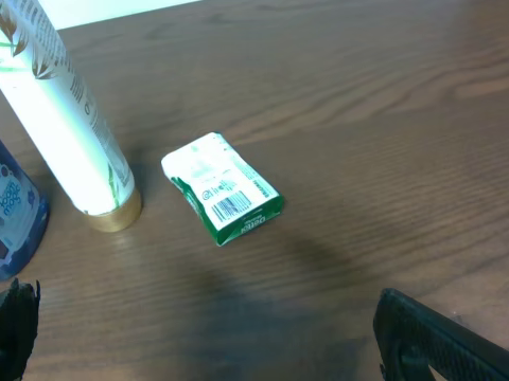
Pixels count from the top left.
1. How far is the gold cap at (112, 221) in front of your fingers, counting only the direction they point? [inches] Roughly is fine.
roughly 6 inches
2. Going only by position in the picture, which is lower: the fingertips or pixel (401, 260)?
the fingertips
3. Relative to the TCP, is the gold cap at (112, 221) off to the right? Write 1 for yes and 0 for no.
0
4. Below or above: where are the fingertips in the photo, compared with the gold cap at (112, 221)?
below
